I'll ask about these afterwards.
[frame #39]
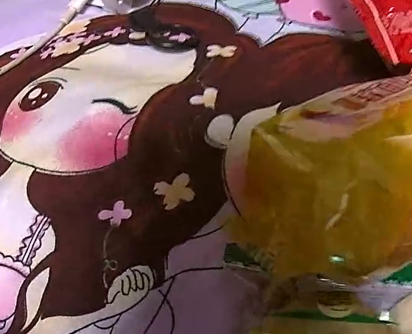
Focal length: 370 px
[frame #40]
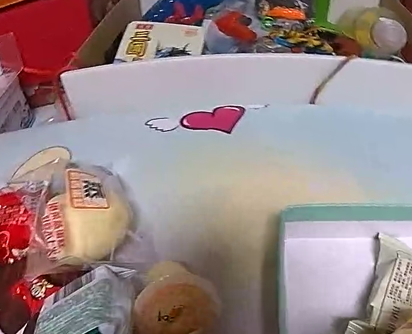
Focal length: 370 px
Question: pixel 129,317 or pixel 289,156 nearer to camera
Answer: Pixel 129,317.

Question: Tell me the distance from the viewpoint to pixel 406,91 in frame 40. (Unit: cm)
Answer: Approximately 31.7 centimetres.

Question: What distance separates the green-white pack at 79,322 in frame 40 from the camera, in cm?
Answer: Approximately 14.9 centimetres.

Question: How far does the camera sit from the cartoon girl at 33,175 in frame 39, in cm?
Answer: Approximately 13.2 centimetres.

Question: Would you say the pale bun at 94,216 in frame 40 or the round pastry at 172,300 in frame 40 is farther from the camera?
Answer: The pale bun.

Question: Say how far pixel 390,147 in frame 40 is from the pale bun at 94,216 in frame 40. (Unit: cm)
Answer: Approximately 23.5 centimetres.

